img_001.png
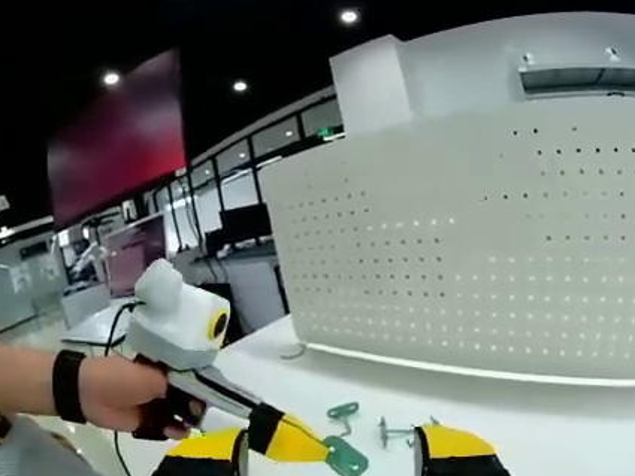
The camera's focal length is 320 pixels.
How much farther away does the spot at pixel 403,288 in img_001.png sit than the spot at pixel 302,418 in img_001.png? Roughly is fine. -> I'd say 69 millimetres.
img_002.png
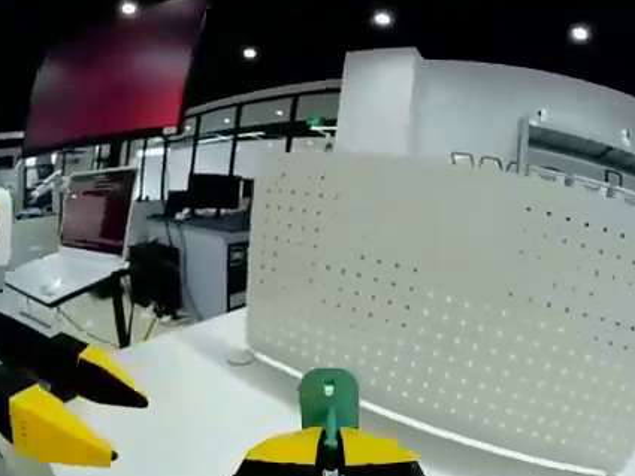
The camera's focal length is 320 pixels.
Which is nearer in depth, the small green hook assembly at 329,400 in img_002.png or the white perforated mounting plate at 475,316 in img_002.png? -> Closer: the small green hook assembly
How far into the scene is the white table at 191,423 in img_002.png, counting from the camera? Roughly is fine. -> Somewhere near 356 millimetres.
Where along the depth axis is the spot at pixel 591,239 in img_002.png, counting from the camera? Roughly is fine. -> It's about 262 millimetres away.
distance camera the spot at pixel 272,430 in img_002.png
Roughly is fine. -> The camera is 367 millimetres from the spot at pixel 272,430 in img_002.png.
